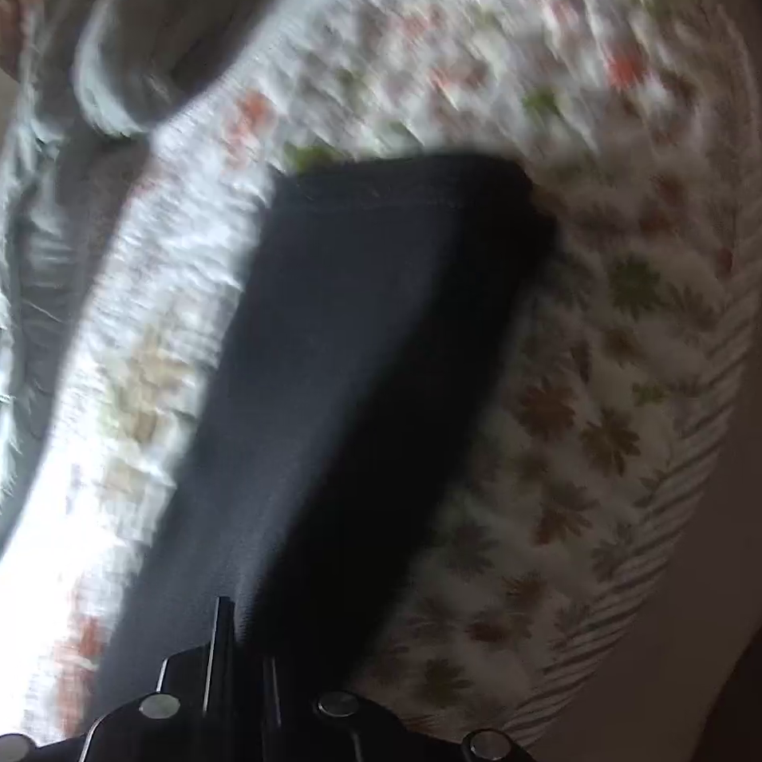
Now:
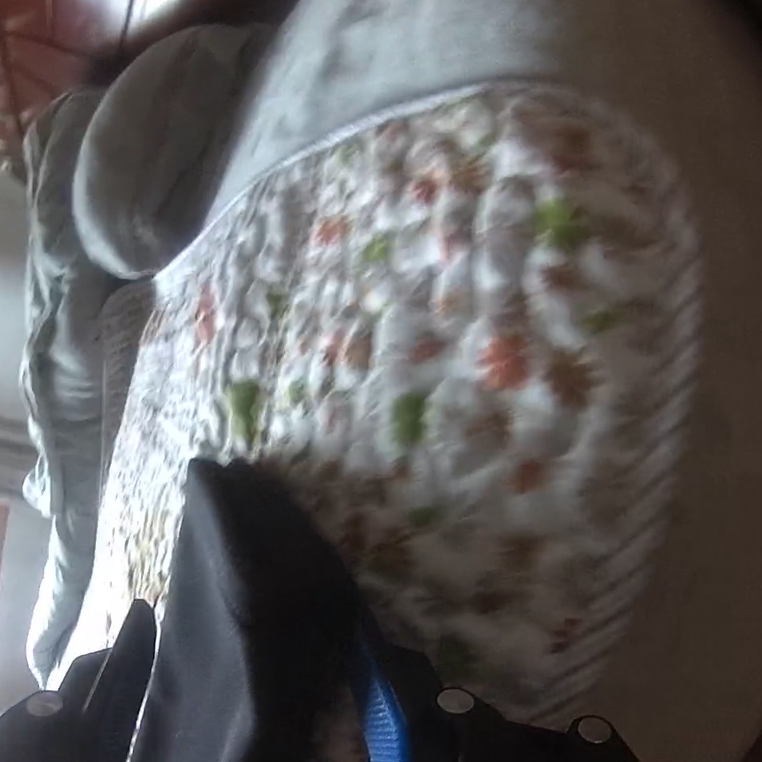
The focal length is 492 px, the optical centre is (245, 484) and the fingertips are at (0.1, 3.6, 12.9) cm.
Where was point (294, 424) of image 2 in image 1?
[393, 144]
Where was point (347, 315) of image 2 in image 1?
[452, 66]
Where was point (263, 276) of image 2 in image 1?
[339, 65]
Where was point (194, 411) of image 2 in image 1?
[227, 202]
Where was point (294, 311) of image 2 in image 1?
[378, 82]
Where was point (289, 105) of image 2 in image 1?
out of view
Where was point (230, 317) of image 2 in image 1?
[294, 102]
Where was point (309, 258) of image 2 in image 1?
[394, 45]
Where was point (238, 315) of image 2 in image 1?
[304, 99]
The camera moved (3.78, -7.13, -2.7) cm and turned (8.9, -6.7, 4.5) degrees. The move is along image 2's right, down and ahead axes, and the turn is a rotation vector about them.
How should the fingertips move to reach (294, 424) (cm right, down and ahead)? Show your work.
Same point in image 1: (393, 144)
Lens distortion: too large to triangulate
Estimated depth ≈ 16.6 cm
Right of the camera = (x - centre x) · depth / focal length = (294 - 245) · 16.6 / 492 = 1.7 cm
Down from the camera = (y - centre y) · depth / focal length = (424 - 484) · 16.6 / 492 = -2.0 cm
From the fingertips = (right, down, depth) - fingertips = (1.7, -2.0, 16.6) - (0.1, 3.6, 12.9) = (1.6, -5.6, 3.7) cm
If I closed now, would that point be between the fingertips? no
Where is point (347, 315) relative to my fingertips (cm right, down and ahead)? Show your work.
Same point in image 1: (452, 66)
Lens distortion: too large to triangulate
Estimated depth ≈ 14.3 cm
Right of the camera ≈ 3.1 cm
Down from the camera ≈ -5.2 cm
From the fingertips = (right, down, depth) - fingertips = (3.1, -5.2, 14.3) - (0.1, 3.6, 12.9) = (3.0, -8.8, 1.4) cm
If I closed now, would that point be between the fingertips? no
